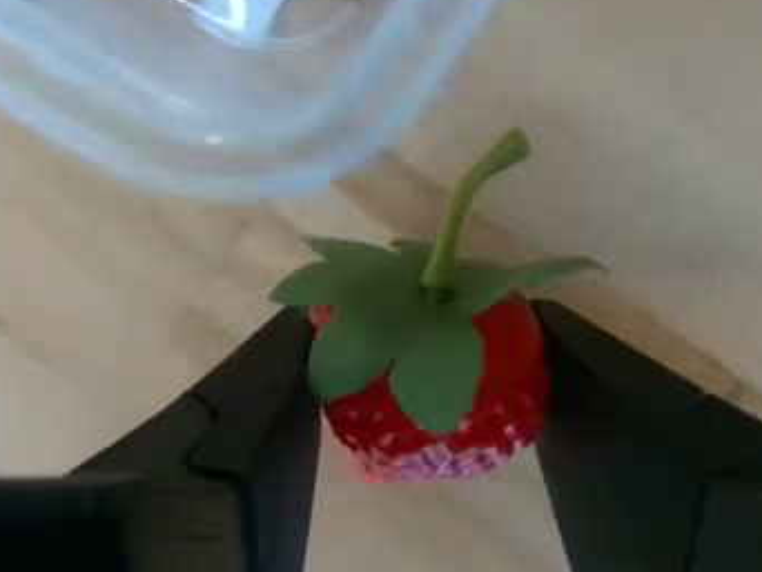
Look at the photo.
Q1. How far is the fingertip position from the red strawberry at (x=437, y=390)?
A1. roughly 2.5 centimetres

